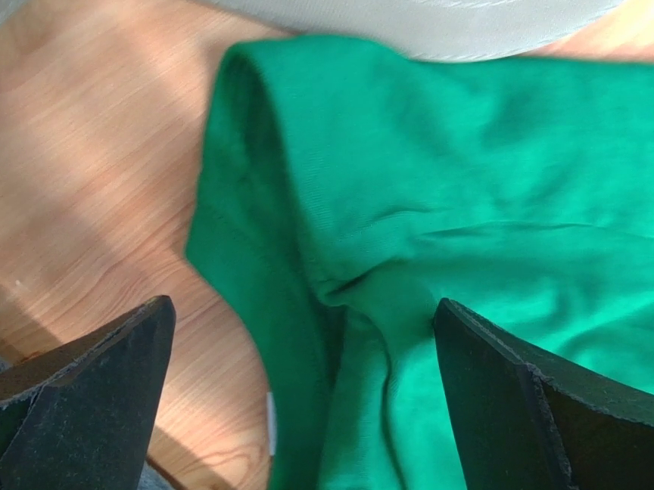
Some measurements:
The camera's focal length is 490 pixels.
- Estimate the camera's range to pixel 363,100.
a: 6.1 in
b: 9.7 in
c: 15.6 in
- a
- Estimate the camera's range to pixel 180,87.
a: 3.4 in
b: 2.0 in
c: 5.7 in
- c
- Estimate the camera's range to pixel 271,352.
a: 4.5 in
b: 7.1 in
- b
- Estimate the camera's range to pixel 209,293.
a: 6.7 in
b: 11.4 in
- a
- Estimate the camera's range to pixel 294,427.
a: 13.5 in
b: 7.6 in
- b
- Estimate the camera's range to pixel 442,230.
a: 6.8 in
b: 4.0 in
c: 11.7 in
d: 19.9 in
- a
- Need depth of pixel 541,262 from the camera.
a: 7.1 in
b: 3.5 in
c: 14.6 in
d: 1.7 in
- a
